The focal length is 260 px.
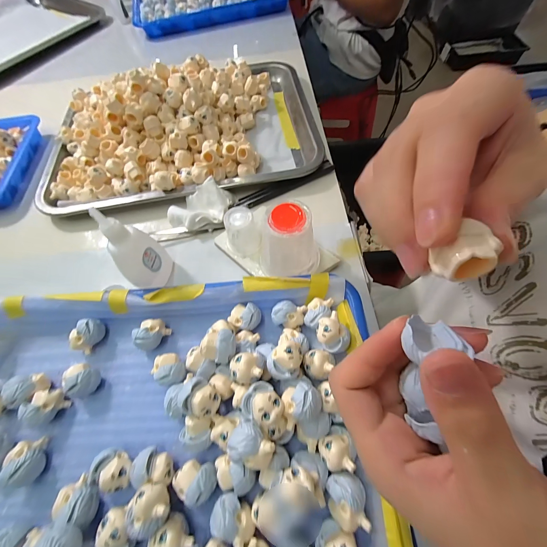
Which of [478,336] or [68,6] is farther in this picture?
[68,6]

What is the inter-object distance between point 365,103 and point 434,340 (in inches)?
39.14

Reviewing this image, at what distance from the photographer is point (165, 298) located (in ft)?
0.741

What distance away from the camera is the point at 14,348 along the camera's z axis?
23.6 centimetres

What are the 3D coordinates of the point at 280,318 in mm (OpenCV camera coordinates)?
(6, 37, 217)

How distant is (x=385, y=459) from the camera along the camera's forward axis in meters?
0.104

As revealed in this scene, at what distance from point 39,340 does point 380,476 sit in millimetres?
292

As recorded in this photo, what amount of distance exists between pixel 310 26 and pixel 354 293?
96.2cm

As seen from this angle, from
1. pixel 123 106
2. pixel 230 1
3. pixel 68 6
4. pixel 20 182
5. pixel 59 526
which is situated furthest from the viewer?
pixel 68 6

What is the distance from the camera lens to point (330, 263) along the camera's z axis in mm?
255

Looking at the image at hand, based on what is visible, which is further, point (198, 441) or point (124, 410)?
point (124, 410)

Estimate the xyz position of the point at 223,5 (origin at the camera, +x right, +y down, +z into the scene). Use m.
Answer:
(-0.098, -0.522, 0.513)

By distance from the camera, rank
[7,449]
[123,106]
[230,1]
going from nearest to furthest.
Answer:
[7,449], [123,106], [230,1]

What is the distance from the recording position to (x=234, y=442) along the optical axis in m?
0.162

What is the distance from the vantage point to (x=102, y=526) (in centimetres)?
15.9

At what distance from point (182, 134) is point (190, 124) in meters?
0.015

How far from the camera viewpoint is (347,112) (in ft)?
3.002

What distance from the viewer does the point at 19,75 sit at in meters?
0.536

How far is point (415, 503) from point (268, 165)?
336mm

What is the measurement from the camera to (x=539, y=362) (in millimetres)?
164

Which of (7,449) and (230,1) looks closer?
(7,449)

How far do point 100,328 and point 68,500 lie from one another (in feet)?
0.395

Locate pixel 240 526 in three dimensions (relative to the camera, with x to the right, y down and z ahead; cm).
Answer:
(-2.0, 15.3, 15.9)
